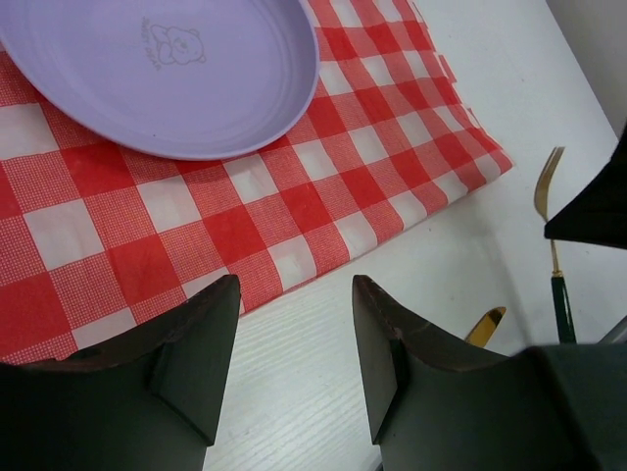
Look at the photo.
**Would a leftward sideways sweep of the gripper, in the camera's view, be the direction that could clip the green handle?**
no

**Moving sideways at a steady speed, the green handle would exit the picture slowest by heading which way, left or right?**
left

